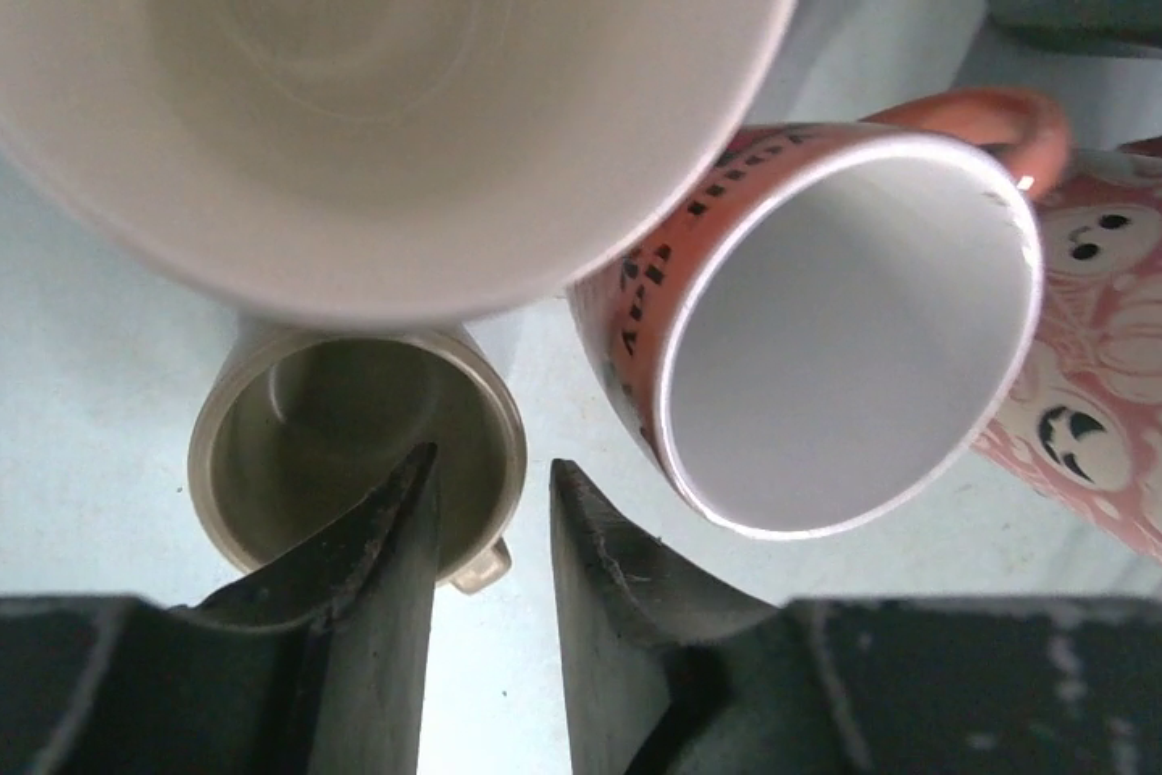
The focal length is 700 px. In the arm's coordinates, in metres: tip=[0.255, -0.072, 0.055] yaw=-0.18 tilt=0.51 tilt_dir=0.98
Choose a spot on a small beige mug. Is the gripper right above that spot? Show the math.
Small beige mug: at (310, 452)
Spot straight below the gripper: (487, 467)
Gap right in the picture: about -0.039 m
Gap up in the picture: about -0.010 m (measured in the arm's xy plane; from this camera angle, the point appears above the landing spot)
Picture right, in the arm's axes = (cos(yaw), sin(yaw)) = (cos(-0.18), sin(-0.18)) = (0.984, -0.179)
Picture up, in the arm's axes = (-sin(yaw), cos(yaw)) = (0.179, 0.984)
Move = gap right * picture right + gap up * picture up = -0.039 * (0.984, -0.179) + (-0.010) * (0.179, 0.984) = (-0.040, -0.003) m
New position = tip + move = (0.255, -0.072) + (-0.040, -0.003) = (0.215, -0.075) m
Length of the move = sqrt((-0.040)^2 + (-0.003)^2) = 0.040 m
Lined up (within 0.02 m)? 0.040 >= 0.02, so no
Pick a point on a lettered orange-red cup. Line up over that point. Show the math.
Lettered orange-red cup: at (843, 323)
Spot straight below the gripper: (487, 467)
Gap right in the picture: about 0.074 m
Gap up in the picture: about 0.032 m
Picture right, in the arm's axes = (cos(yaw), sin(yaw)) = (cos(-0.18), sin(-0.18)) = (0.984, -0.179)
Picture up, in the arm's axes = (-sin(yaw), cos(yaw)) = (0.179, 0.984)
Move = gap right * picture right + gap up * picture up = 0.074 * (0.984, -0.179) + 0.032 * (0.179, 0.984) = (0.079, 0.018) m
New position = tip + move = (0.255, -0.072) + (0.079, 0.018) = (0.334, -0.054) m
Length of the move = sqrt(0.079^2 + 0.018^2) = 0.081 m
Already lined up (within 0.02 m)? 0.081 >= 0.02, so no
